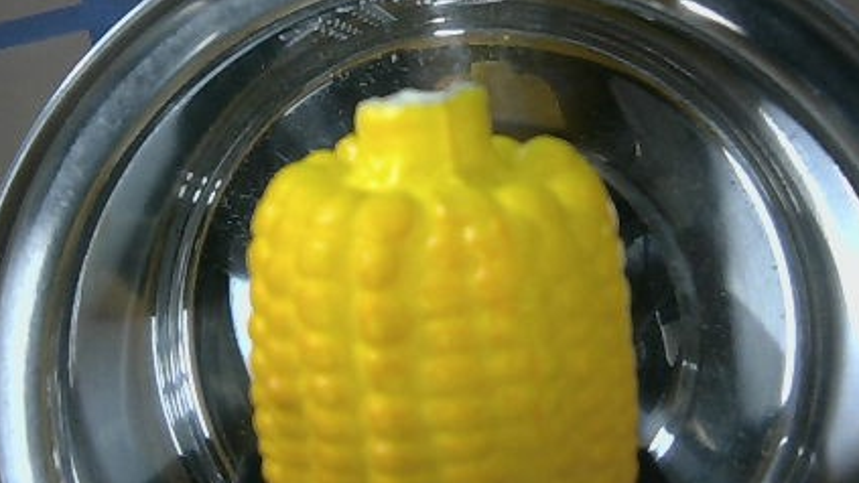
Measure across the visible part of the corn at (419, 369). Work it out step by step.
Actual span ≈ 5.2 cm
Edge pixels: (252, 374), (631, 363)
Apparent span = sqrt((631 - 252)^2 + (374 - 363)^2) = 379 px
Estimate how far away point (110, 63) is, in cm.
21.8
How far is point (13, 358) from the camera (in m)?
0.231
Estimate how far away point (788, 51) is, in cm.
19.8
